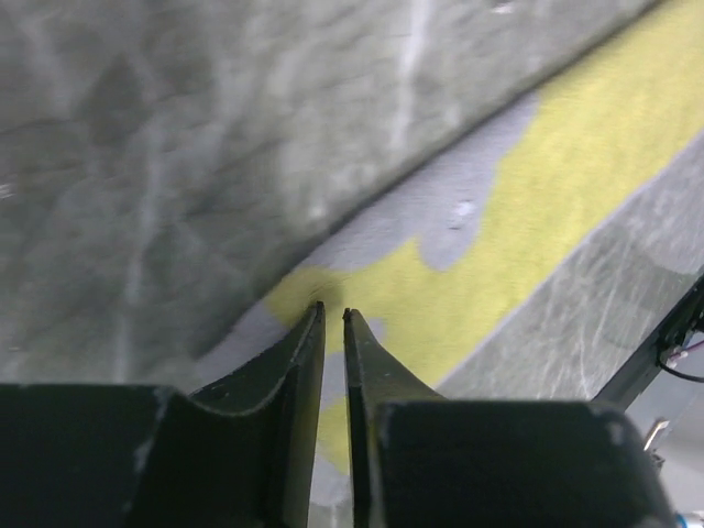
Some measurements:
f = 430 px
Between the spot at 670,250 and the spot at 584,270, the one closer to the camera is the spot at 584,270.
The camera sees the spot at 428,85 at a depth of 0.162 m.
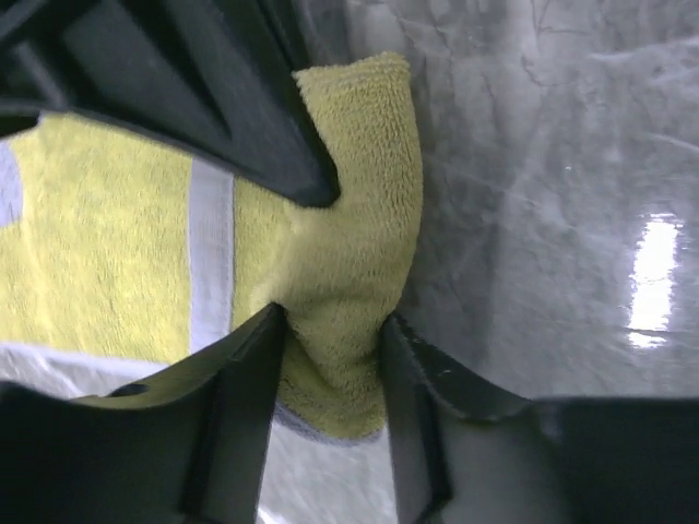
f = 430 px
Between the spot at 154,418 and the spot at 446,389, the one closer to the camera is the spot at 154,418.
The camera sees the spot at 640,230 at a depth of 0.119 m.
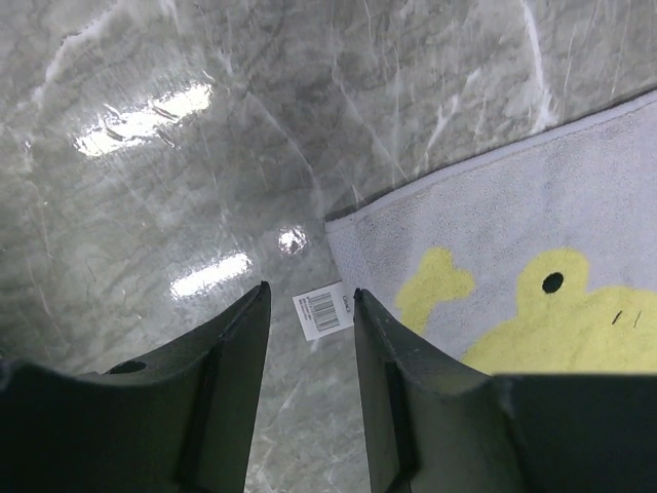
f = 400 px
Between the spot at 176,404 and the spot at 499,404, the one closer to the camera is the spot at 499,404.
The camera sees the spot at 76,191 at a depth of 0.174 m.
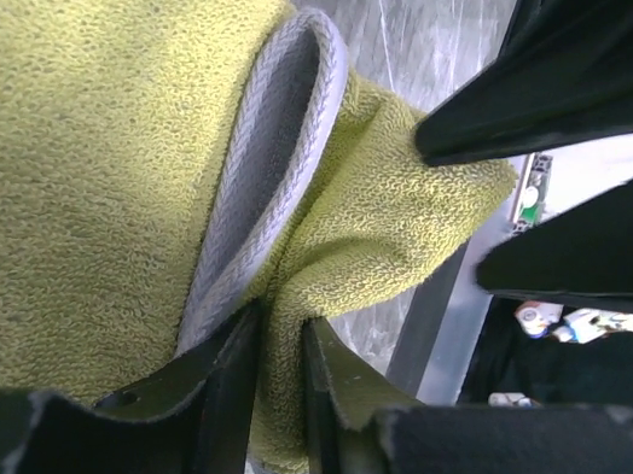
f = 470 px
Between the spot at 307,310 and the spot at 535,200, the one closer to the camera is the spot at 307,310.
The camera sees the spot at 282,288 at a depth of 0.136 m.
